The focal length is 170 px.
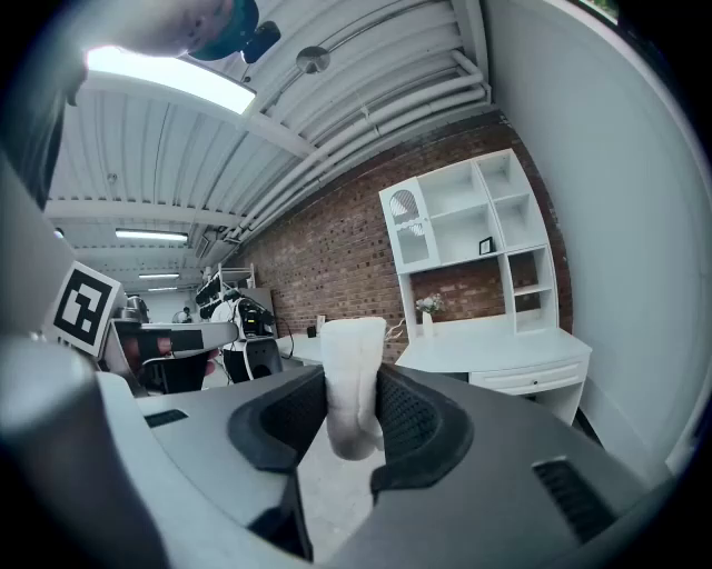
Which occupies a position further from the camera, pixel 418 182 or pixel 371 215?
pixel 371 215

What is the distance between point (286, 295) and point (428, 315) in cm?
192.1

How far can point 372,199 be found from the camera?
1.560 metres

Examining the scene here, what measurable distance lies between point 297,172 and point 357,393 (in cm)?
194.4

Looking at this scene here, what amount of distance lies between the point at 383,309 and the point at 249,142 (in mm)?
2210

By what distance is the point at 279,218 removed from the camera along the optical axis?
236.9 centimetres

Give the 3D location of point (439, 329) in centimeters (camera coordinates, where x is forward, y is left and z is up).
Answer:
(120.1, -67.0, -38.5)

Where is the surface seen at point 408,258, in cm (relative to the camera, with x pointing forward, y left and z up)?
(109.9, -37.0, 14.8)

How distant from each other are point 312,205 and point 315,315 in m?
1.387

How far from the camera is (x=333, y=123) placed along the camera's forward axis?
134.6 cm

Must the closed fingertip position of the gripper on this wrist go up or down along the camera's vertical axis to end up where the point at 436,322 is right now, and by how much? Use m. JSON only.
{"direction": "down", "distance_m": 0.289}

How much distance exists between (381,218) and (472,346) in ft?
4.166

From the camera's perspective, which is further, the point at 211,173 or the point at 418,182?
the point at 211,173

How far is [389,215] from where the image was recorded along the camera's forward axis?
45.37 inches

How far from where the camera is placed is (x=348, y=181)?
5.549 ft

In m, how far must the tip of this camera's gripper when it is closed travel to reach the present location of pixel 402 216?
1.170

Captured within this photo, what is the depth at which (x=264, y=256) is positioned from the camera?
2.632m

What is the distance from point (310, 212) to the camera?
2.005 metres

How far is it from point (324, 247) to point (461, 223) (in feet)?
4.589

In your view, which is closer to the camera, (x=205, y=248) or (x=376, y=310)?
(x=376, y=310)

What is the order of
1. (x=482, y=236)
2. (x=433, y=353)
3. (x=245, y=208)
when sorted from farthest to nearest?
(x=245, y=208) → (x=482, y=236) → (x=433, y=353)

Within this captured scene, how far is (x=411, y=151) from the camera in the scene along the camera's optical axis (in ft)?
4.312

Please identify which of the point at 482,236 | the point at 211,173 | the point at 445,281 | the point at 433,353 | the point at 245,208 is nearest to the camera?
the point at 433,353

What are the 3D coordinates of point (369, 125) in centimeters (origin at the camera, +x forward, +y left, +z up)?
(108.9, -13.1, 127.8)

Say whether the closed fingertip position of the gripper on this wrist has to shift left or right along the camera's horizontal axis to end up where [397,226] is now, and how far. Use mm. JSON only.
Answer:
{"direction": "right", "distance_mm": 313}

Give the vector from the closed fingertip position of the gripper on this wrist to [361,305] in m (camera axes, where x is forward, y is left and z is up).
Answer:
(1.574, -0.078, -0.197)

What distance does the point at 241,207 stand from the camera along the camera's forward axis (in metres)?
2.373
